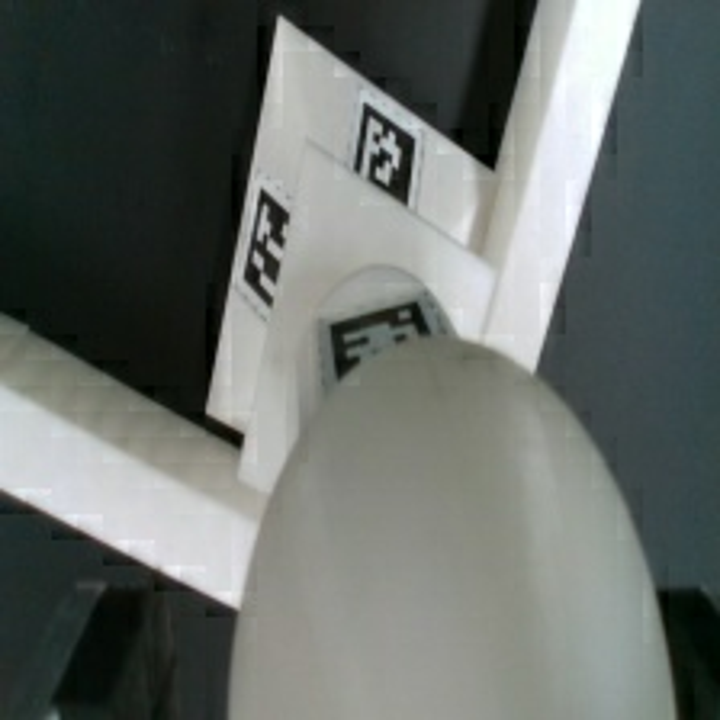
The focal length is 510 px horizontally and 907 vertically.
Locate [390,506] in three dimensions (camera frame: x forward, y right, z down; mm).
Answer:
(64, 3, 11)

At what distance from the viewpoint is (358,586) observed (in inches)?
2.42

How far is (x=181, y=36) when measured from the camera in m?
0.18

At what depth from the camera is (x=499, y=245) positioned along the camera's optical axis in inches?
7.04

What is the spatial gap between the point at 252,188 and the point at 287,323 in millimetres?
57

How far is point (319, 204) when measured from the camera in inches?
5.13

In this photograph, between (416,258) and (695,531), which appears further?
(695,531)

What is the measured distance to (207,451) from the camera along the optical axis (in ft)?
0.60

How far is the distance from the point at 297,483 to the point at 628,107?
0.18m

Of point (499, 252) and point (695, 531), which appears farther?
point (695, 531)

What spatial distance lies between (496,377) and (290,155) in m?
0.12

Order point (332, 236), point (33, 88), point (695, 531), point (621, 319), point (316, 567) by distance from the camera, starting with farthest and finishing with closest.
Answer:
point (695, 531) > point (621, 319) > point (33, 88) > point (332, 236) > point (316, 567)

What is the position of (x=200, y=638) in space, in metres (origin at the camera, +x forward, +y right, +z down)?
(0.217, -0.070, 0.068)

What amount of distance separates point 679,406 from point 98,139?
0.24m

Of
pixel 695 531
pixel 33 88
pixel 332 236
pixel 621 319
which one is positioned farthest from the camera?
pixel 695 531

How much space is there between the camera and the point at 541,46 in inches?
6.96

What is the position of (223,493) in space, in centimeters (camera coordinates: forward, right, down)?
(17.7, -4.9, 2.7)

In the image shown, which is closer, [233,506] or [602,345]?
[233,506]

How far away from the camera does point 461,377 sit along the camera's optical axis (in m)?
0.07

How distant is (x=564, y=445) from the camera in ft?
0.23

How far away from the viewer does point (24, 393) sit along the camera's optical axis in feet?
0.53

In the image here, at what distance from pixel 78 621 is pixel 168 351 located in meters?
0.13
